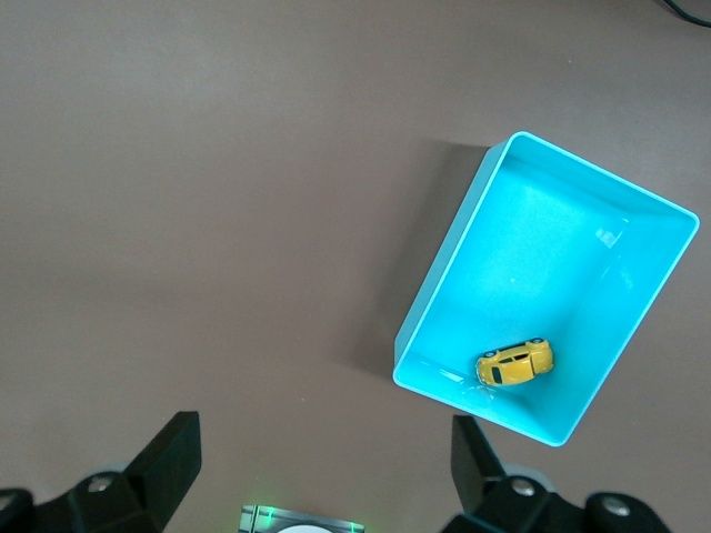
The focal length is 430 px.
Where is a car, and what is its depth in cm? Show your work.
Position in the image: (512, 365)
Opposite edges: (478, 374), (551, 353)
Apparent size = √((551 − 478)² + (374 − 353)²) = 76 px
True size ≈ 10.6 cm
Distance from the camera = focal length × true size ÷ apparent size = 430 × 10.6 ÷ 76 = 60.0 cm
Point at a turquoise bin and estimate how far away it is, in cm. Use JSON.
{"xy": [559, 252], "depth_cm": 58.7}
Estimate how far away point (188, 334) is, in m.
0.605
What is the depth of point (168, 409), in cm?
62.9
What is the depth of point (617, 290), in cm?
55.3
